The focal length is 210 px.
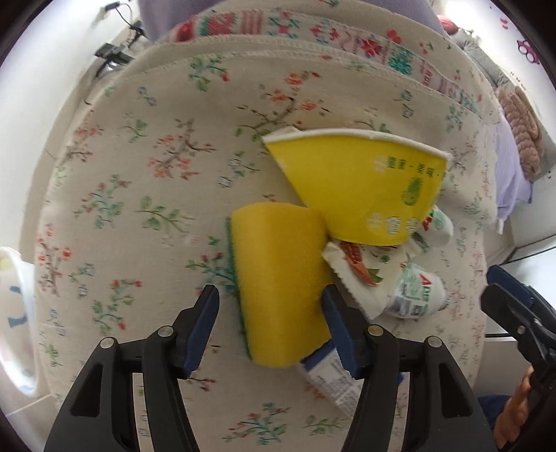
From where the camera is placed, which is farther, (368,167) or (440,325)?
(440,325)

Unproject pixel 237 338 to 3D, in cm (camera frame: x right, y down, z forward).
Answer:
(-2.3, 6.9, 12.8)

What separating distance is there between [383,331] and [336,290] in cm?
4.0

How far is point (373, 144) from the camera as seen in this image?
0.089 metres

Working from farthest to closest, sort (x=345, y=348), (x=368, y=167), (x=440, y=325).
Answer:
(x=440, y=325)
(x=368, y=167)
(x=345, y=348)

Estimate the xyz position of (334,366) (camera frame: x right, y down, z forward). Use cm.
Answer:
(4.7, 9.9, 13.3)

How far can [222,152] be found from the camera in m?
0.157

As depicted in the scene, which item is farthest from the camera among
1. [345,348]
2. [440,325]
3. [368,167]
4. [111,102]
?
[440,325]

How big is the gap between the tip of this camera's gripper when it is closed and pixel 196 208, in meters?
0.076

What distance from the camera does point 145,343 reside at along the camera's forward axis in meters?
0.064

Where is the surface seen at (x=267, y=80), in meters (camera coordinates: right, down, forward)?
(-0.003, -0.096, 0.108)

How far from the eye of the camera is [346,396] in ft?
0.424

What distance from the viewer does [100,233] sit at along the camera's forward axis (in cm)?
12.0

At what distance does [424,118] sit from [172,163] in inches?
7.75

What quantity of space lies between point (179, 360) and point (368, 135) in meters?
0.124

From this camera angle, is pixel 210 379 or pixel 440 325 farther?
pixel 440 325

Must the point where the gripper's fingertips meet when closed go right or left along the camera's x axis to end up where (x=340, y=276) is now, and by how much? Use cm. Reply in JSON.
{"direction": "right", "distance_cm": 4.3}

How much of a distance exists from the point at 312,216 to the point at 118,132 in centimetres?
17.9

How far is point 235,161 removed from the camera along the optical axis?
158 millimetres

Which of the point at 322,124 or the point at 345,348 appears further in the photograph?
the point at 322,124

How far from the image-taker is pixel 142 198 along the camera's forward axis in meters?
0.135

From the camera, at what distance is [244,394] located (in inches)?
4.65

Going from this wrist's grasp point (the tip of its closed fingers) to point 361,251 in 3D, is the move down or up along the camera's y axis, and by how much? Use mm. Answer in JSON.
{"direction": "up", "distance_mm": 23}

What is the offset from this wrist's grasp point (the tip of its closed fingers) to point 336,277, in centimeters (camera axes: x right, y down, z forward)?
(4.3, -0.6, 0.4)

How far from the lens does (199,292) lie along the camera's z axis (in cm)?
13.0

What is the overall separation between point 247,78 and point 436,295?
0.225m

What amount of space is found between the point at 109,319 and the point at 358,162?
7.23 inches
